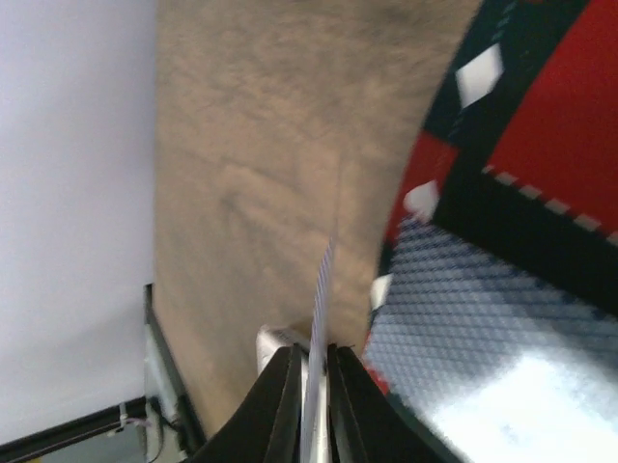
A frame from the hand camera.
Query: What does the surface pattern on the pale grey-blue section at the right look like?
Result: It has a fine, repeating pattern of small darker and lighter marks, with a bright shine over part of it.
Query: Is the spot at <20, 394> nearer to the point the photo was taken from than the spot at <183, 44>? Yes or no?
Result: no
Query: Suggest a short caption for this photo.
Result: Gripper above a brown surface beside a patterned item
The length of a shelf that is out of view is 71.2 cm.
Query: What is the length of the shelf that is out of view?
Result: The shelf is 71.2 cm long.
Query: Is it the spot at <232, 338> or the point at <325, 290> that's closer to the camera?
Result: Pretty sure it's the point at <325, 290>.
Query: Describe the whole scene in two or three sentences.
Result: A tilted close-up shows dark gripper fingers and a thin, pale pointed strip over a brownish surface. On the right is a flat item with dark, red and pale patches, and a small whitish object sits behind the fingers. A plain pale grey area fills the upper left, with dark bar-like parts in the lower left.
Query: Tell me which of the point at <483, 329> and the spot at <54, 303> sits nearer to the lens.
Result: The point at <483, 329>, by the look of it.
